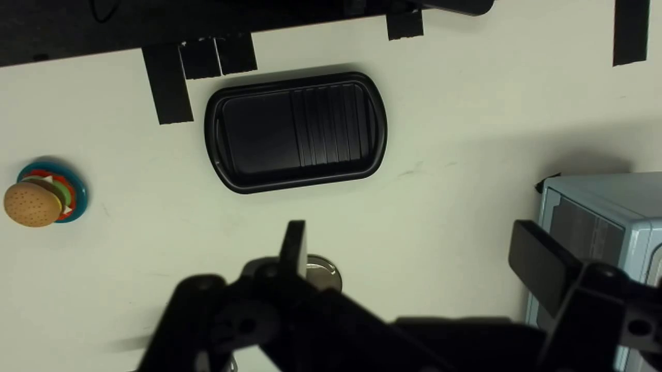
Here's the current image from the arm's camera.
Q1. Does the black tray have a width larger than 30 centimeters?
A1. no

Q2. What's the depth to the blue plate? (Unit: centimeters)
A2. 54.9 centimeters

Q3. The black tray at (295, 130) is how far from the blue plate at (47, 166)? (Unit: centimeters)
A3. 36.2 centimeters

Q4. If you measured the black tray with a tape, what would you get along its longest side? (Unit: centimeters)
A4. 25.7 centimeters

